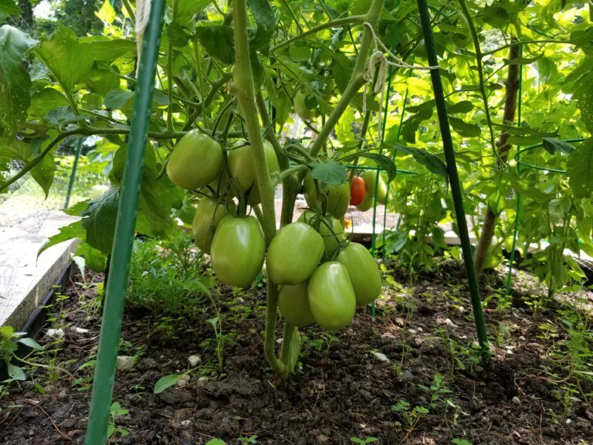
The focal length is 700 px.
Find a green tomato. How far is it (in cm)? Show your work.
Location: (238, 250)
Endpoints: (235, 285), (241, 218)
Size in pixels = sqrt((241 - 235)^2 + (285 - 218)^2) = 67 px
Physical size ≈ 6.6 cm
Depth = focal length * physical size / size in pixels = 700 * 6.6 / 67 = 69.0 cm
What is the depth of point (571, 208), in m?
1.086
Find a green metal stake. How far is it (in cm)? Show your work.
Location: (73, 172)
Endpoints: (66, 208), (81, 137)
Size in pixels = sqrt((81 - 66)^2 + (208 - 137)^2) = 73 px
Physical size ≈ 17.7 cm
Depth = focal length * physical size / size in pixels = 700 * 17.7 / 73 = 169.7 cm
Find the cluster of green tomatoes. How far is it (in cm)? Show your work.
Location: (293, 248)
Endpoints: (173, 151), (363, 305)
Size in pixels = sqrt((363 - 173)^2 + (305 - 151)^2) = 245 px
Physical size ≈ 24.2 cm
Depth = focal length * physical size / size in pixels = 700 * 24.2 / 245 = 69.1 cm
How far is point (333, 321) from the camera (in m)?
0.673
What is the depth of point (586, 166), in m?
0.760
